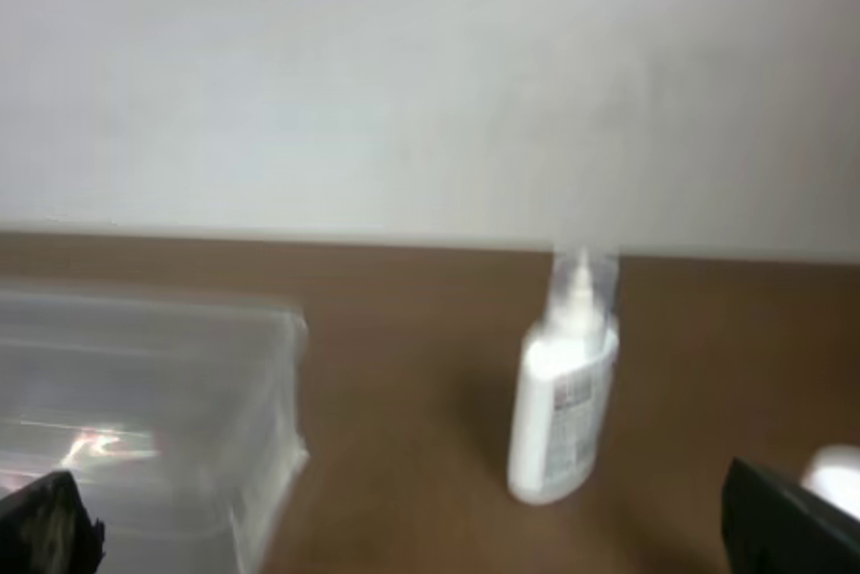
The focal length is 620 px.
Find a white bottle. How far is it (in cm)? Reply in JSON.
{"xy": [571, 341], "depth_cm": 29.7}
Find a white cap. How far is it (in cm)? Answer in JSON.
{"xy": [853, 478], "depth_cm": 20.6}
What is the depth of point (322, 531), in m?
0.326
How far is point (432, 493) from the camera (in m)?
0.347
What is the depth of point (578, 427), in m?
0.318
